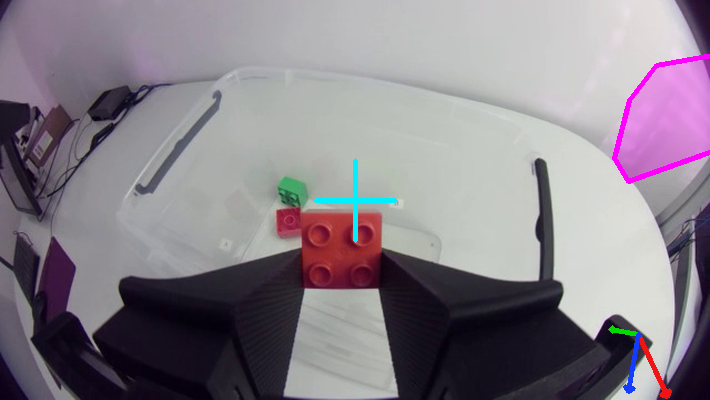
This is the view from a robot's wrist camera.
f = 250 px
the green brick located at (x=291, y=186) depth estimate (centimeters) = 31.1
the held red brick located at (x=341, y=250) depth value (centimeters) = 9.6
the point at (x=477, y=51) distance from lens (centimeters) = 37.1
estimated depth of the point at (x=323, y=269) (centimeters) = 9.7
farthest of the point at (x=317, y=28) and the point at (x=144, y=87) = point at (x=144, y=87)
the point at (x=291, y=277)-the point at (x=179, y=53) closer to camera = point at (x=291, y=277)
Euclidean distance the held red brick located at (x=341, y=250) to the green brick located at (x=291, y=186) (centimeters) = 22.6
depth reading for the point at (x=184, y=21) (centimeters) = 41.7
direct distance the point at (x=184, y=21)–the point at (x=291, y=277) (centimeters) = 65.6
